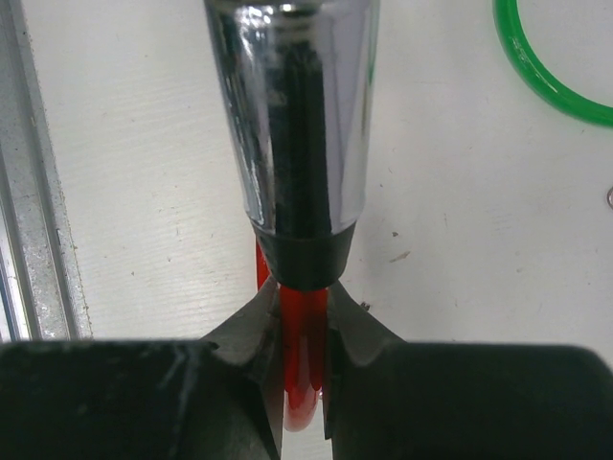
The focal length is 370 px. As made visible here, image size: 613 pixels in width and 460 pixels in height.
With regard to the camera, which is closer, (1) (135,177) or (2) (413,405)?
(2) (413,405)

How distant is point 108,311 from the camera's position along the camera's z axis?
0.892 ft

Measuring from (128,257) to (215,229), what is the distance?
0.068 metres

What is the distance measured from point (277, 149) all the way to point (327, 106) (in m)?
0.012

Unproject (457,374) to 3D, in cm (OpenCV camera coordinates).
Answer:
(1.3, 1.3, 3.3)

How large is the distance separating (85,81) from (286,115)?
27.1 cm

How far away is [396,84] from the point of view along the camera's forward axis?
0.257 m

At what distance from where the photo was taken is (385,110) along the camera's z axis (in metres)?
0.258

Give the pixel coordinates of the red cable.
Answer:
[305, 369]

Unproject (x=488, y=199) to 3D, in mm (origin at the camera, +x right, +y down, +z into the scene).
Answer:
(125, -23, 258)

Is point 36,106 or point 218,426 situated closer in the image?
point 218,426

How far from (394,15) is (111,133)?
8.50 inches

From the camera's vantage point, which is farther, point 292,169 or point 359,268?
point 359,268

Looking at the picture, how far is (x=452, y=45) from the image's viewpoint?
0.834ft

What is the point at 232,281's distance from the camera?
10.53 inches

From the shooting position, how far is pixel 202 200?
0.266 m

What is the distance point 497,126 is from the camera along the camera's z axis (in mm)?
255

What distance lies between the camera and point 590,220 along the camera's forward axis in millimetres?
255
